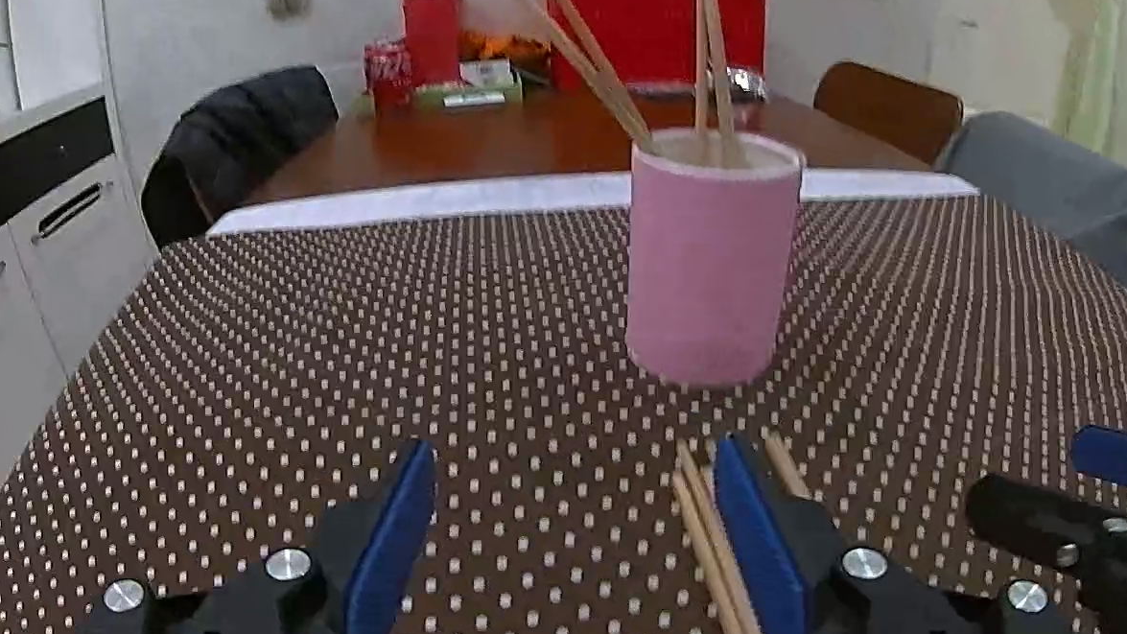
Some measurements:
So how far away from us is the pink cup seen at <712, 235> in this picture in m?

0.245

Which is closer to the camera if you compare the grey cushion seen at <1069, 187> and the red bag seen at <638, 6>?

grey cushion

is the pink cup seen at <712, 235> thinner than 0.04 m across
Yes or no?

no

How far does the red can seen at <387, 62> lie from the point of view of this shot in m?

0.848

